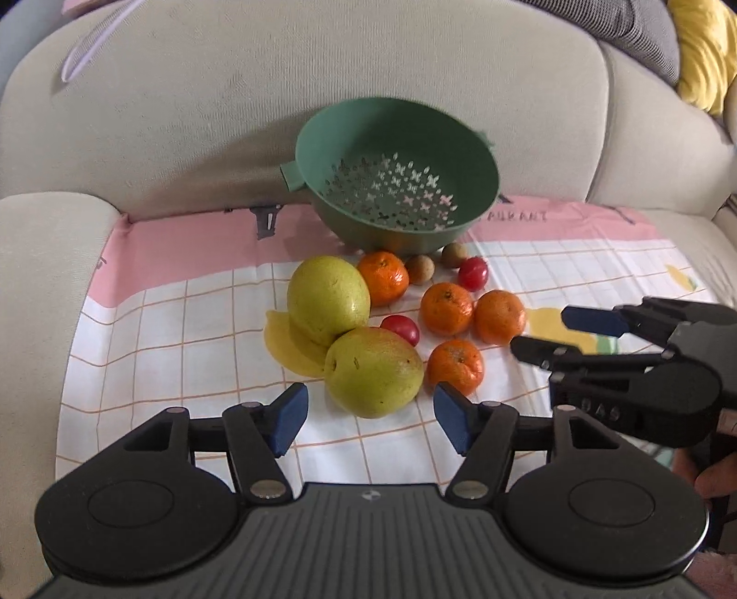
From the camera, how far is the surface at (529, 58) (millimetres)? 347 millimetres
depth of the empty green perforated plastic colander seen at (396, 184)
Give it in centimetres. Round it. 39 centimetres
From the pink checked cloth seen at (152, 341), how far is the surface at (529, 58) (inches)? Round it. 22 inches
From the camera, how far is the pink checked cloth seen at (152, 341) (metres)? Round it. 0.26 metres
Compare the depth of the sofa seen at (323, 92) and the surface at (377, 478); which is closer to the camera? the surface at (377, 478)
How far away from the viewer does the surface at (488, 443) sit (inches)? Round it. 3 inches
